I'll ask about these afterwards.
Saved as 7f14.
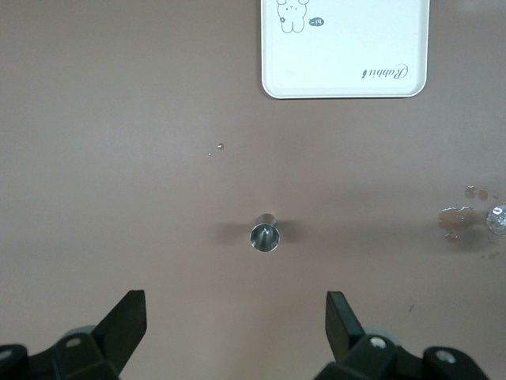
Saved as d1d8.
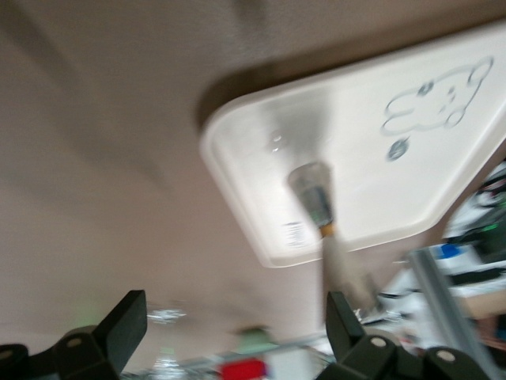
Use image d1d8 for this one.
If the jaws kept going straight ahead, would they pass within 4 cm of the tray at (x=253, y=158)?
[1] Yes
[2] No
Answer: [2] No
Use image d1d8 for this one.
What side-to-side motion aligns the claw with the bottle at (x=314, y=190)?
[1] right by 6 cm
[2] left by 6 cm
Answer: [1] right by 6 cm
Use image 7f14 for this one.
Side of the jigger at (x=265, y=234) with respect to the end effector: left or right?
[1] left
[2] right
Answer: [2] right
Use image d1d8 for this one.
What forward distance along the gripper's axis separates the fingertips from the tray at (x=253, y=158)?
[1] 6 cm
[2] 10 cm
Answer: [1] 6 cm
